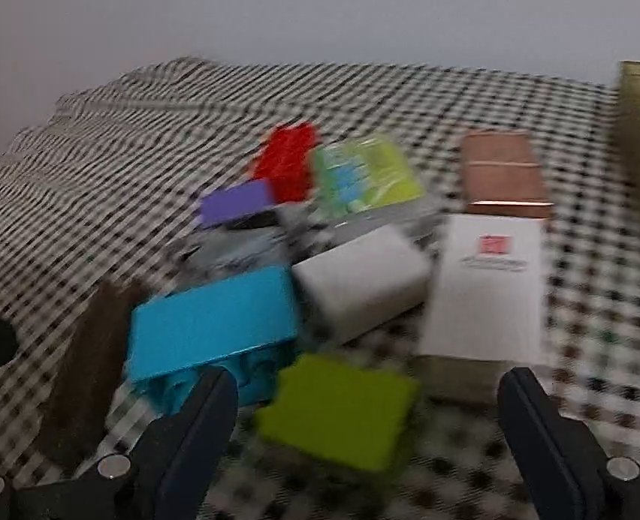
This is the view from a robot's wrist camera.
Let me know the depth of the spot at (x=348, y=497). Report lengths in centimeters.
The depth of the spot at (x=348, y=497) is 11.9 centimeters.
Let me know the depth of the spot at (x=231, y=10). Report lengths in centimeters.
The depth of the spot at (x=231, y=10) is 39.8 centimeters.
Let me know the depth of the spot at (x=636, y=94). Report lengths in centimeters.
The depth of the spot at (x=636, y=94) is 18.2 centimeters.
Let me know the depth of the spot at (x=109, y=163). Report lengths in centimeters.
The depth of the spot at (x=109, y=163) is 32.3 centimeters.
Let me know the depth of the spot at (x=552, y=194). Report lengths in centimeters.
The depth of the spot at (x=552, y=194) is 20.4 centimeters.
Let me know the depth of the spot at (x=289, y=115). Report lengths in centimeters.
The depth of the spot at (x=289, y=115) is 32.0 centimeters.
